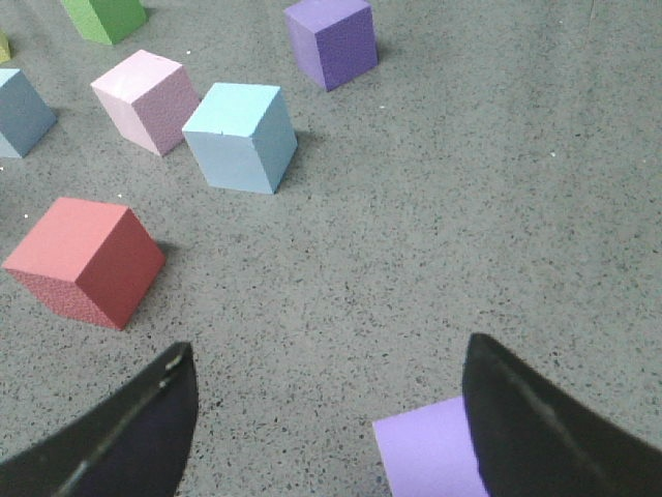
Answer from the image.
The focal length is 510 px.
the light purple cube at x=332, y=31 offset left or right (cm; count right as positive): -0.2
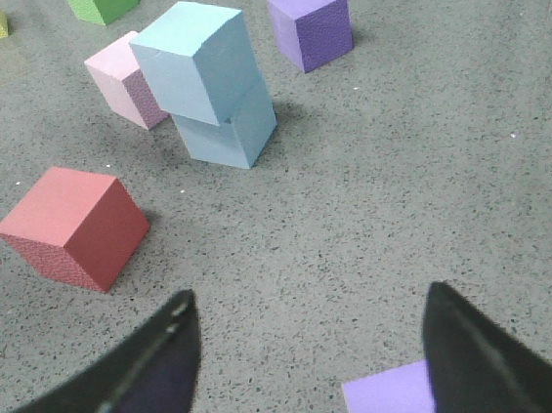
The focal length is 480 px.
the blue block at x=193, y=55 offset left or right (cm; positive means right): -8.0
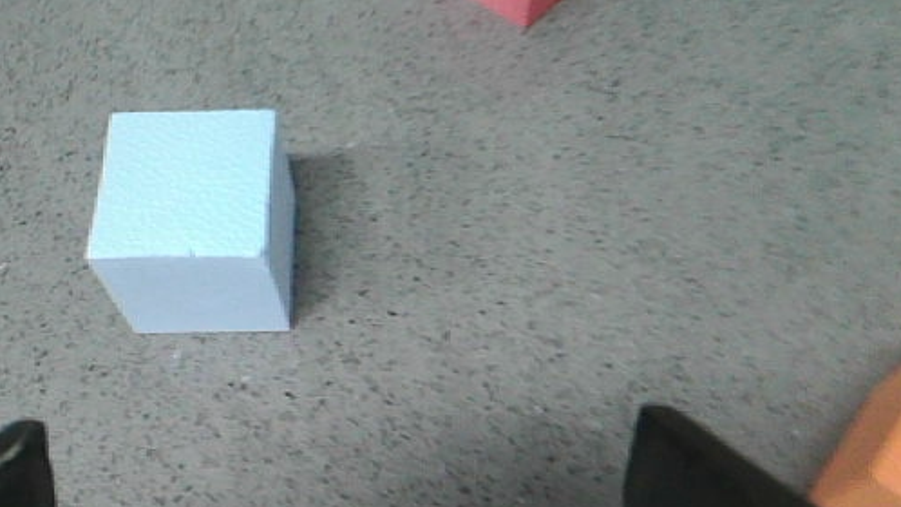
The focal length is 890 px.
the blue block at x=192, y=230 offset left or right (cm; positive means right): -5.2
